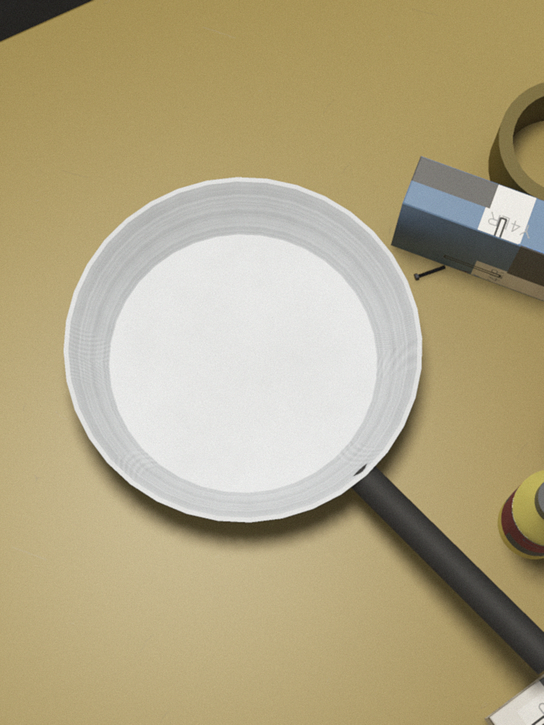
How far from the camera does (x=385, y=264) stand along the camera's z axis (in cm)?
105.2

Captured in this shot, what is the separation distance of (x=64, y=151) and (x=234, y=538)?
30.7 centimetres

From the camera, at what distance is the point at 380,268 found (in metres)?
1.06

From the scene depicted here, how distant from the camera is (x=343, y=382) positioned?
3.497 ft

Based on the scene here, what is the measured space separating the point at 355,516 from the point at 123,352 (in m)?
0.20

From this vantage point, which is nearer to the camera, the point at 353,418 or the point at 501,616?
the point at 501,616

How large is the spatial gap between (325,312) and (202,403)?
0.354ft

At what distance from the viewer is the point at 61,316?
107.9cm

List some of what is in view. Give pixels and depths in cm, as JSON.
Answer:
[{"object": "pan", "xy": [260, 367], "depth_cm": 106.8}]

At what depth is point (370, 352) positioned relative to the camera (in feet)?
3.52

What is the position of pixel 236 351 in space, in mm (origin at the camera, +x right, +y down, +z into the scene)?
(-24, -8, 1070)

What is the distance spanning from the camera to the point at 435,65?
1135 millimetres

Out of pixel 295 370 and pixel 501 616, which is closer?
pixel 501 616

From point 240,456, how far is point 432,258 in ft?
0.65

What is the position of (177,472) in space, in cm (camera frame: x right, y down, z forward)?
(-6.4, 7.5, 104.7)

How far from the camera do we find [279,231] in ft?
3.57

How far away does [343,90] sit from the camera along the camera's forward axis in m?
1.13
